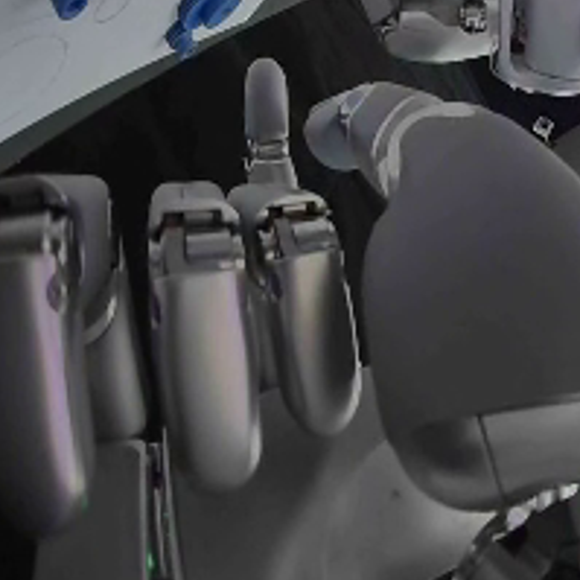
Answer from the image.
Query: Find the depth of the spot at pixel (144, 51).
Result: 26.9 cm
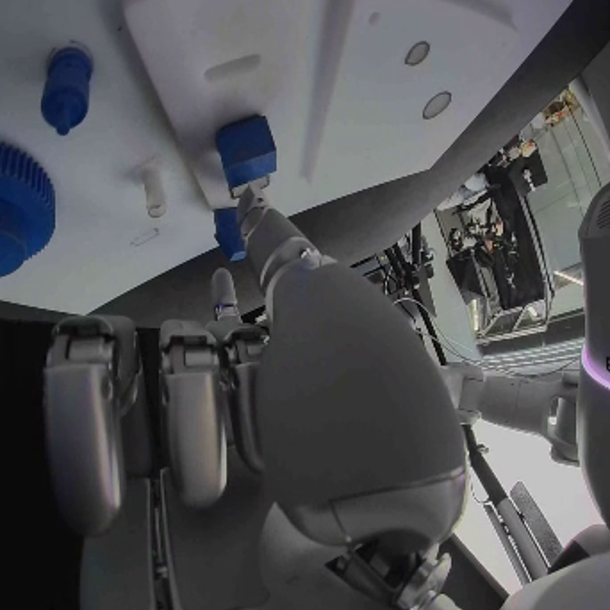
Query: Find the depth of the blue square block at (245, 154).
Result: 8.0 cm
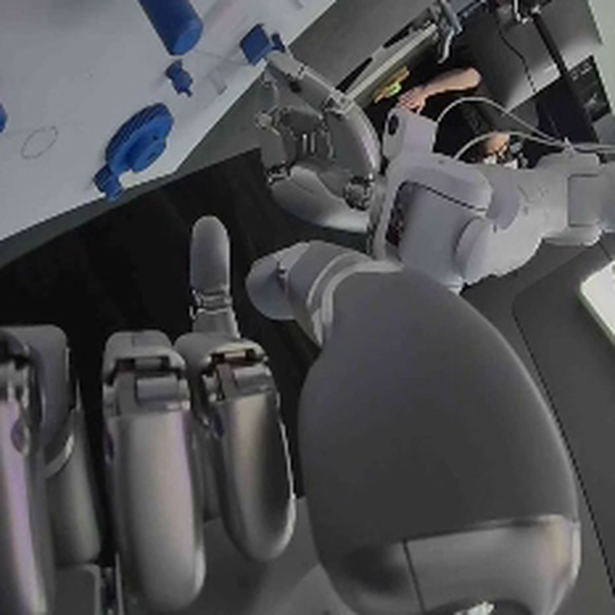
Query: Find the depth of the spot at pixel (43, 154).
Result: 16.9 cm
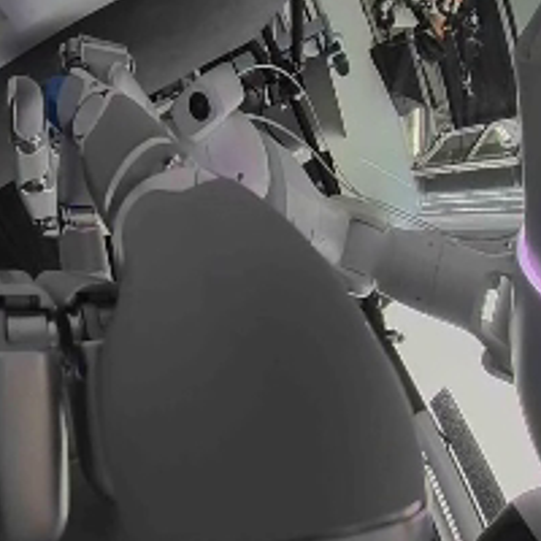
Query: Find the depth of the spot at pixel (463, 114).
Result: 275.1 cm
